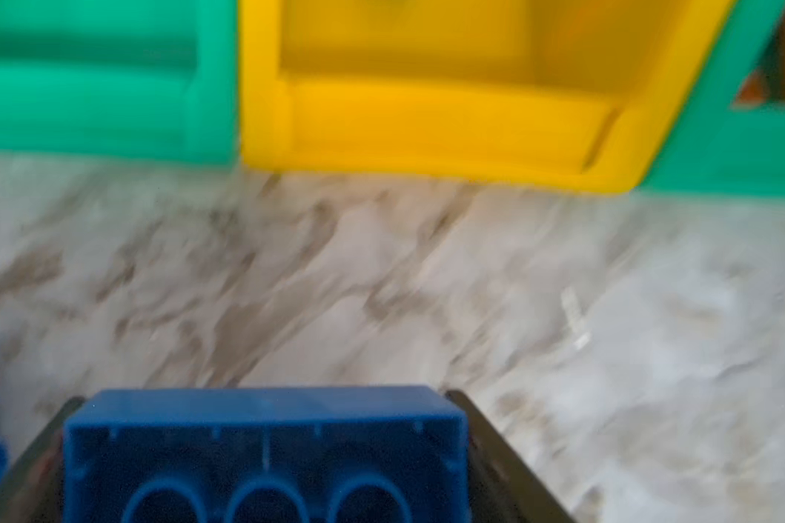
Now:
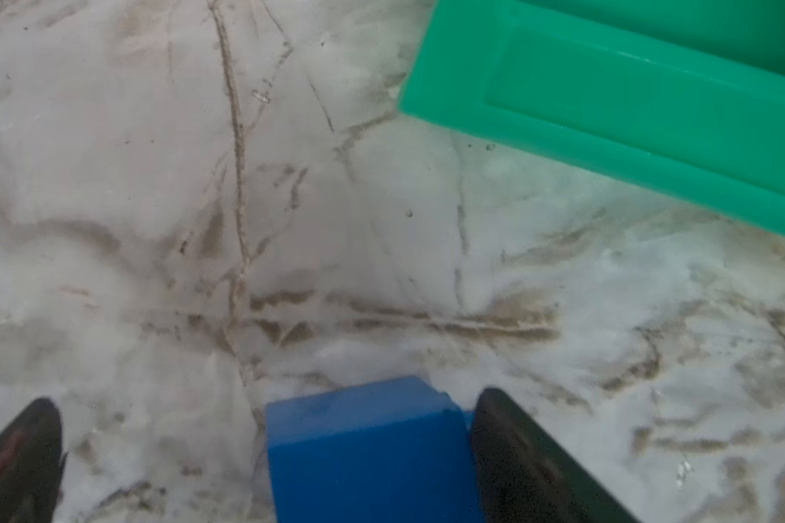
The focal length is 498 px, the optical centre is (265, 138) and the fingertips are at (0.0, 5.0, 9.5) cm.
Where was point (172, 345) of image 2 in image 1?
out of view
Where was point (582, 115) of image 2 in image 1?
out of view
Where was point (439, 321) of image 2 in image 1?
out of view
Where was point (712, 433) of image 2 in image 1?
[171, 308]
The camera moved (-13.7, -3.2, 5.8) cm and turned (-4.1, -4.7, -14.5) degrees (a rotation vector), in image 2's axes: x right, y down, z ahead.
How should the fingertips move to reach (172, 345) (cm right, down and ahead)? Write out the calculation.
Match in image 1: out of view, so can't triangulate
Depth ≈ 12.5 cm
Right of the camera ≈ -2.3 cm
Down from the camera ≈ 4.9 cm
Offset = (right, down, depth) − fingertips = (-2.3, 4.9, 12.5) − (0.0, 5.0, 9.5) = (-2.3, -0.1, 3.0) cm
If I closed now, would that point be between the fingertips? no
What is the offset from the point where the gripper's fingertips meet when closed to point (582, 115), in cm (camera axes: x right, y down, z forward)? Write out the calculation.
Match in image 1: out of view, so can't triangulate
Depth ≈ 10.6 cm
Right of the camera = (x − centre x) × depth ÷ focal length = (582 − 265) × 10.6 ÷ 498 = 6.7 cm
Down from the camera = (y − centre y) × depth ÷ focal length = (115 − 138) × 10.6 ÷ 498 = -0.5 cm
Offset = (right, down, depth) − fingertips = (6.7, -0.5, 10.6) − (0.0, 5.0, 9.5) = (6.7, -5.5, 1.1) cm
If I closed now, would that point be between the fingertips? no
